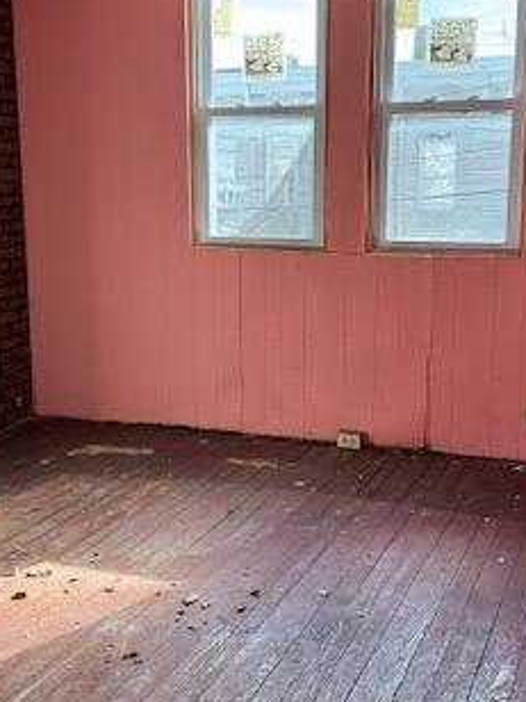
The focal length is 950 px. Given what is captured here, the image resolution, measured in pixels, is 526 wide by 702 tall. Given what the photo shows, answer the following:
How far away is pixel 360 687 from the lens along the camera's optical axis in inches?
109

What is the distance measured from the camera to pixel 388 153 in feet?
15.6

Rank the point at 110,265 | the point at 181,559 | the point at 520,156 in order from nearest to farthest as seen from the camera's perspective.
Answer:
the point at 181,559 → the point at 520,156 → the point at 110,265

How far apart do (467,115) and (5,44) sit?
102 inches

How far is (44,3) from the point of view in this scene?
17.2 ft

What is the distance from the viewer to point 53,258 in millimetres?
5555

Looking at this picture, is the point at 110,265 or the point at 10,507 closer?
the point at 10,507

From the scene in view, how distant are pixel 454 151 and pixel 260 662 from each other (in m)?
2.77

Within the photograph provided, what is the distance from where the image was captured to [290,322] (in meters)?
5.10

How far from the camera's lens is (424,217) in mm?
4798

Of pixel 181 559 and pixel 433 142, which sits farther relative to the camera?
pixel 433 142

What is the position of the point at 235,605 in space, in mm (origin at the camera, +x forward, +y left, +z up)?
(3293, 94, -877)

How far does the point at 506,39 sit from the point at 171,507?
105 inches

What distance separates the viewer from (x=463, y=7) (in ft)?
14.9

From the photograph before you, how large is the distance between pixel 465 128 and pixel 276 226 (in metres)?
1.10

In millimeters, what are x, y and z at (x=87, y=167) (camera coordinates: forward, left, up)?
(5358, 987, 1032)

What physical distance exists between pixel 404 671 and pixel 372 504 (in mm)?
1429

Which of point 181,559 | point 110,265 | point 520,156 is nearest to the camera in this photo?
point 181,559

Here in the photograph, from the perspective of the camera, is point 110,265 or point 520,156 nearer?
point 520,156

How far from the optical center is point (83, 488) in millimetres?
4475

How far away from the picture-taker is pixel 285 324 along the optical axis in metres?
5.10

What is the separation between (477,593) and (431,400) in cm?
165

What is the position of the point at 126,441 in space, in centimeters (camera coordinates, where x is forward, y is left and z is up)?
(524, 75, -49)
